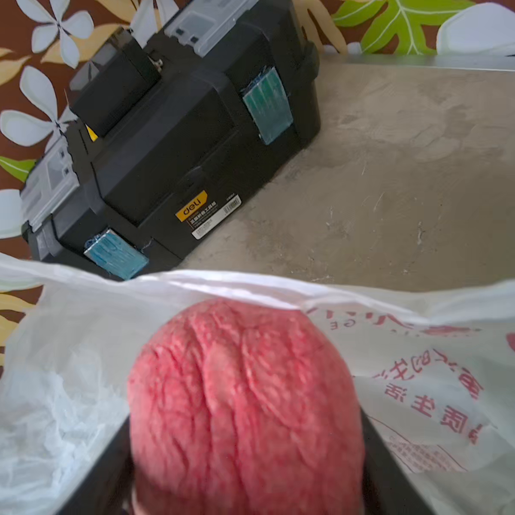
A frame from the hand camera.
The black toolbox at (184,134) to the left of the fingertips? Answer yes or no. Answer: Yes.
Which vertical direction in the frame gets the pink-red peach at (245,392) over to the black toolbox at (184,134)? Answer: Up.
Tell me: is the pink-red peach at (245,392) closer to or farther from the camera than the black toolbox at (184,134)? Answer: Closer.
